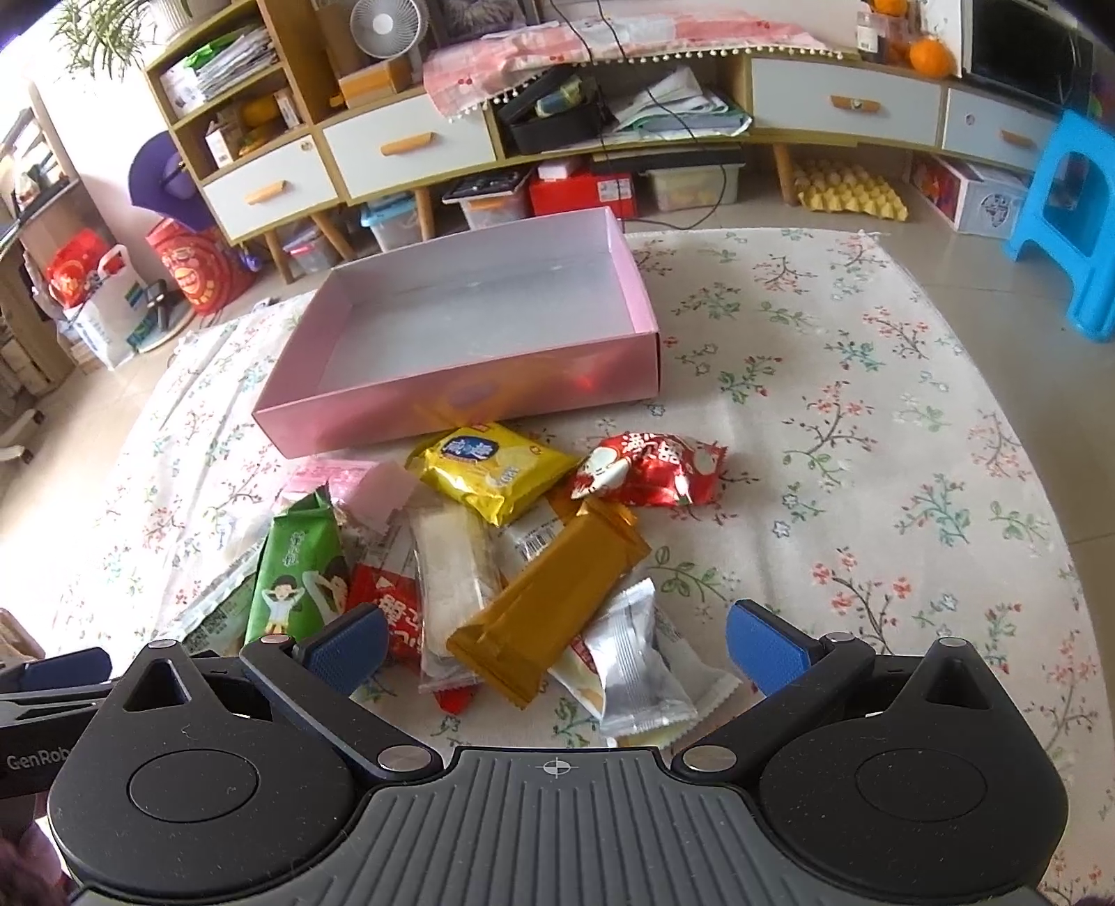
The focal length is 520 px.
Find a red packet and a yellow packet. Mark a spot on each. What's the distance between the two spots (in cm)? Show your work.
Red packet: pixel (651, 470), depth ≈ 25.4 cm
Yellow packet: pixel (491, 467), depth ≈ 26.8 cm
Gap across the image ≈ 8.1 cm
Depth gap = 26.8 - 25.4 = 1.4 cm
Distance = √(gap across the image² + depth gap²) = √(8.1² + 1.4²) = 8.2 cm
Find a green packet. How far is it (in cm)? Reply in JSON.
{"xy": [297, 578], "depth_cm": 20.4}
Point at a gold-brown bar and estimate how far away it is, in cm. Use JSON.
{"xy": [550, 599], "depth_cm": 21.3}
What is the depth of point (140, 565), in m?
0.309
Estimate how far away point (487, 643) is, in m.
0.198
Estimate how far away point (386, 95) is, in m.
0.818
